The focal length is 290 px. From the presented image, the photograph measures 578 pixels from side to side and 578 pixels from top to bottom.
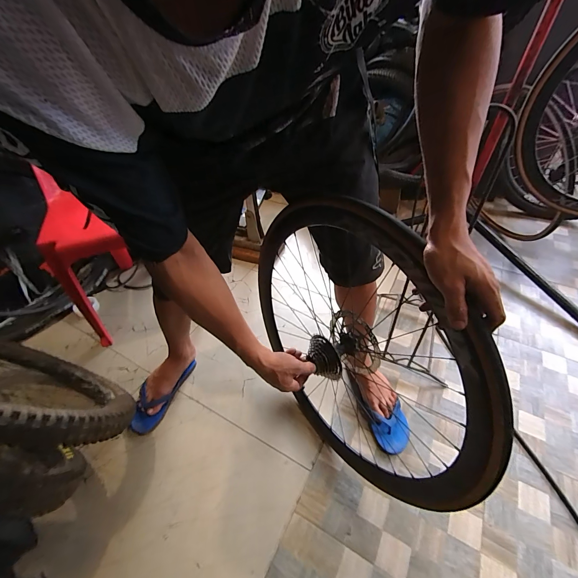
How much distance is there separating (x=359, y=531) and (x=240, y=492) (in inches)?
11.72

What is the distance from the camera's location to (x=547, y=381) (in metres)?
0.896

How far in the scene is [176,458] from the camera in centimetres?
81.9

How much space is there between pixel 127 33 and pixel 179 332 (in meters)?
0.788

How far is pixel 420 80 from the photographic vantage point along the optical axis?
35.1 cm

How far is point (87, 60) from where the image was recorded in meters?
0.187

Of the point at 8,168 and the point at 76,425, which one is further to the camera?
the point at 8,168

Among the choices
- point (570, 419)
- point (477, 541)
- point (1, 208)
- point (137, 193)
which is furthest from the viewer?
point (1, 208)

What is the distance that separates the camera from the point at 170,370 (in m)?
0.910

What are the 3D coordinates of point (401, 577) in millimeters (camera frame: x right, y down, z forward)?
(243, 621, 634)

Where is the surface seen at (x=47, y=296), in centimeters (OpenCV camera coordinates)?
(-103.8, 3.4, 126.7)

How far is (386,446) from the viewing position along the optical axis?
803 mm

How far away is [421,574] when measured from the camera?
63.7 centimetres

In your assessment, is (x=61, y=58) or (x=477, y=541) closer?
(x=61, y=58)

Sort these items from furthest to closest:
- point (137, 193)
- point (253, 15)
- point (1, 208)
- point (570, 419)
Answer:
1. point (1, 208)
2. point (570, 419)
3. point (137, 193)
4. point (253, 15)

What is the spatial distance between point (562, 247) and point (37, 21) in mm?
1854

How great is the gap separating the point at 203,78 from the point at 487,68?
0.305 metres

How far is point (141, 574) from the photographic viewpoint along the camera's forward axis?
0.641m

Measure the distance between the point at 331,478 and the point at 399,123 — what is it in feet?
4.968

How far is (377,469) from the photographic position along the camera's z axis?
0.653 meters

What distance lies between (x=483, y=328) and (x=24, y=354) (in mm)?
1239

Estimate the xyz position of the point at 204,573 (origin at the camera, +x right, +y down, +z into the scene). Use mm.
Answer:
(-181, 606, 628)
